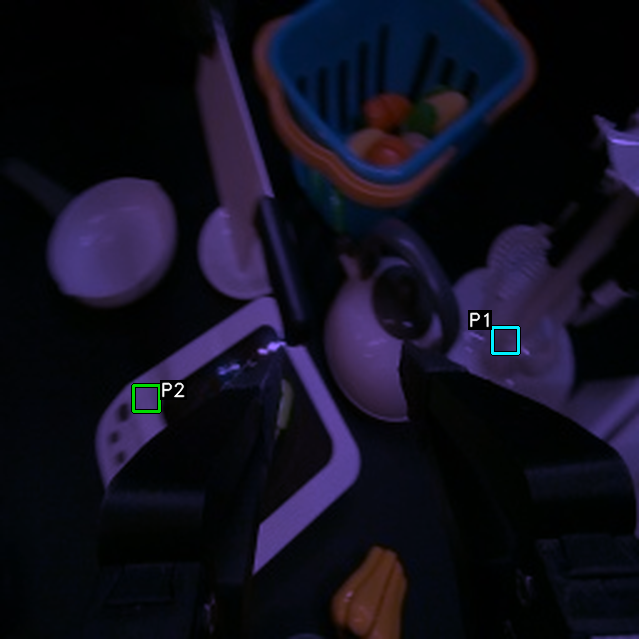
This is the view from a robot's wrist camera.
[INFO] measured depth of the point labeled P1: 0.380 meters
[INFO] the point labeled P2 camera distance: 0.334 meters
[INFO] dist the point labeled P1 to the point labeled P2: 0.334 meters
